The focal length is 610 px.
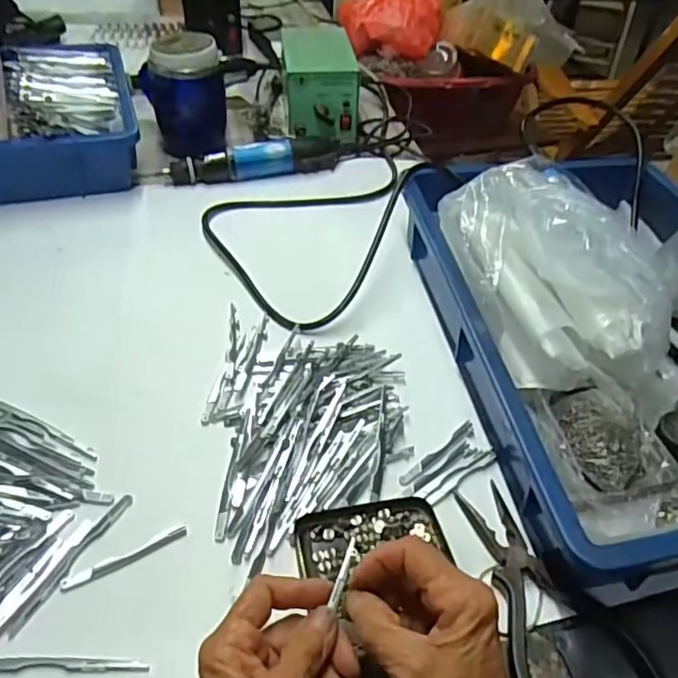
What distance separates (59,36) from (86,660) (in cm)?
108.0

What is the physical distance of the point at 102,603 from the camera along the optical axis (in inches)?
14.79

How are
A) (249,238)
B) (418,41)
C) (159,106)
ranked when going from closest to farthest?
(249,238)
(159,106)
(418,41)

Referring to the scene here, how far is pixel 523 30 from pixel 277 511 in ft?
3.05

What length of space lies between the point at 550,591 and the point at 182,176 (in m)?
0.59

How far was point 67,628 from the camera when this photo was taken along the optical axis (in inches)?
14.33

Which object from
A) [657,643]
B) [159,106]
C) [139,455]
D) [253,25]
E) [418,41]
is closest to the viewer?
[657,643]

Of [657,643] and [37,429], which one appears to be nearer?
[657,643]

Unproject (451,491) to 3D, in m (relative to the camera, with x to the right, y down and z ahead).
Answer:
(0.082, 0.112, 0.445)

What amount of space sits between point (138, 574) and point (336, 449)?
0.16 meters

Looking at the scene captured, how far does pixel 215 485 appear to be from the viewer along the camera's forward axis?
17.06 inches

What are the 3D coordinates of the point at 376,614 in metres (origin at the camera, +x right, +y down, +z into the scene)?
(0.018, 0.134, 0.297)

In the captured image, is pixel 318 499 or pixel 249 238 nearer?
pixel 318 499

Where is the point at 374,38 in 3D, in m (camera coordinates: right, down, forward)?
(0.059, -0.493, 0.998)

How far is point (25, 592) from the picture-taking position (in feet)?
1.23

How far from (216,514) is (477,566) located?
179 mm

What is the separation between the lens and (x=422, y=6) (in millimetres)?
1004

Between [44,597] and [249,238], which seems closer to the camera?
[44,597]

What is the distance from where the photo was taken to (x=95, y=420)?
47.8 cm

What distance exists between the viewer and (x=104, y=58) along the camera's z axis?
2.808 feet

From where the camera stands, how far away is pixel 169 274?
2.021 feet

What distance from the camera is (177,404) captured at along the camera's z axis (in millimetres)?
495

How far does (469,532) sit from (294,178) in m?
0.50
